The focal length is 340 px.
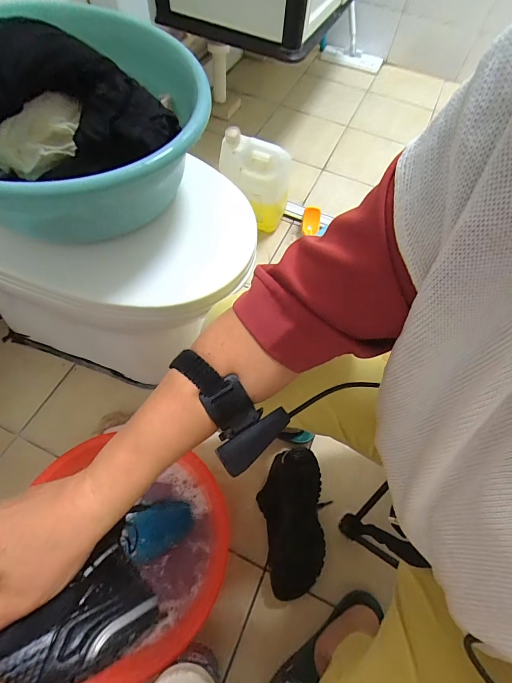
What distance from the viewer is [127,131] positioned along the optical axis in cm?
35.8

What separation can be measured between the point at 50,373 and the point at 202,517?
0.526m

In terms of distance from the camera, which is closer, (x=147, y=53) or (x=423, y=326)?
(x=423, y=326)

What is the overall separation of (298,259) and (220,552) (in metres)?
0.601

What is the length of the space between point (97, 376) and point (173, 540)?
0.427 m

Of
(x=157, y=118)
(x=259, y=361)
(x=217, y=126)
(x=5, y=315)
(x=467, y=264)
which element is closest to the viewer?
(x=467, y=264)

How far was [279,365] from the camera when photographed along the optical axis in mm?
295

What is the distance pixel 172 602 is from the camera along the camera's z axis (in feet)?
1.993

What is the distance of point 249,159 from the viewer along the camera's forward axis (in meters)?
0.880

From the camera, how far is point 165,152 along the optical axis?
0.368 metres

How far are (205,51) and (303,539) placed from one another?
1347 mm

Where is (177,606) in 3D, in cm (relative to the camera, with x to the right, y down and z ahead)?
(-13.8, 46.4, 60.1)

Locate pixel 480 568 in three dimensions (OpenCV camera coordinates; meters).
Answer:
(0.148, 0.149, 0.226)

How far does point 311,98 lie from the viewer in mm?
1317

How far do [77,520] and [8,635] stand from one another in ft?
0.242

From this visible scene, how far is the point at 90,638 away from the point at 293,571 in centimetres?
53.7

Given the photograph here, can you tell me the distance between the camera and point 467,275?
0.576 ft

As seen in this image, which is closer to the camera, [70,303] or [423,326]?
[423,326]

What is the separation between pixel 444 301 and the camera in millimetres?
191

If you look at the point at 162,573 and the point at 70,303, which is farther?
the point at 162,573

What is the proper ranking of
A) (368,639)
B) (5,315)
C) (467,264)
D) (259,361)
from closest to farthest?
(467,264) → (259,361) → (368,639) → (5,315)

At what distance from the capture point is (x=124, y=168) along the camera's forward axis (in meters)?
0.351

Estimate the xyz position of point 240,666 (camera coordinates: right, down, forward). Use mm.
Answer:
(-29, 596, 629)
